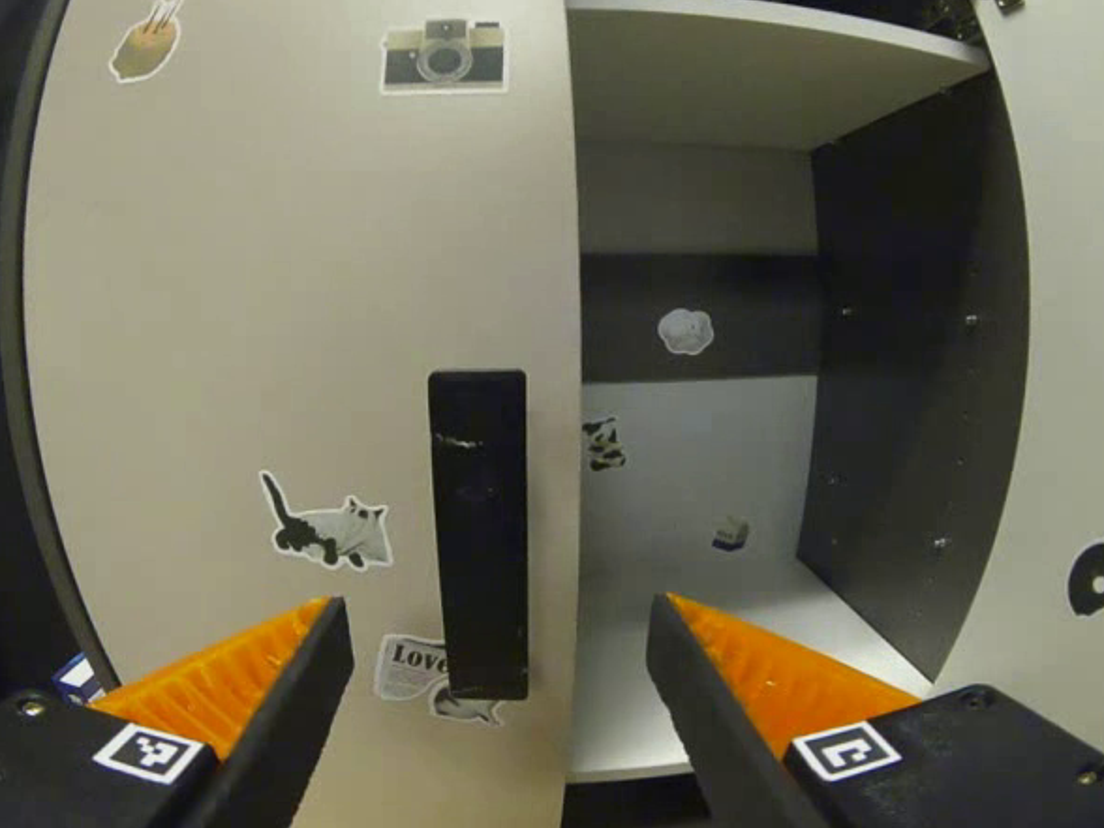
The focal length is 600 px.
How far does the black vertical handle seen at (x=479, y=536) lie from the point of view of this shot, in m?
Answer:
Somewhere near 0.182 metres.
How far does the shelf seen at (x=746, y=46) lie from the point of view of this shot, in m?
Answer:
Somewhere near 0.268 metres.
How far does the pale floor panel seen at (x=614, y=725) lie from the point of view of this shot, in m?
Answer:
Somewhere near 0.315 metres.
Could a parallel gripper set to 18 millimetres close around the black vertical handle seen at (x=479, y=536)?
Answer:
no
